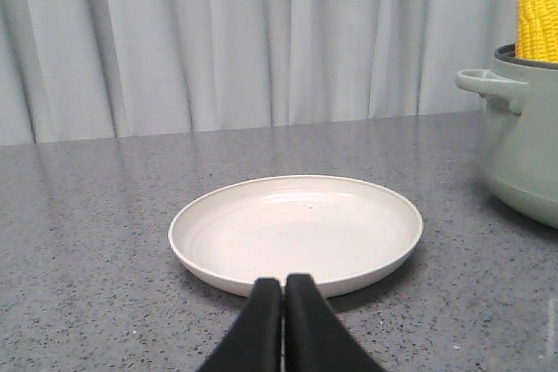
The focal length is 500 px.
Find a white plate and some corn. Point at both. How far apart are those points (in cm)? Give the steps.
White plate: pixel (294, 227), depth: about 42.6 cm
Corn: pixel (551, 17), depth: about 40.6 cm
Offset in the image plane: about 26.9 cm
Depth offset = 42.6 - 40.6 = 2.0 cm
Straight-line distance = sqrt(offset in the image plane^2 + depth offset^2) = sqrt(26.9^2 + 2.0^2) = 27.0 cm
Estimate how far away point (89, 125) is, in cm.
77.8
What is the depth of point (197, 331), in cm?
31.0
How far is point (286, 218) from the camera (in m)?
0.439
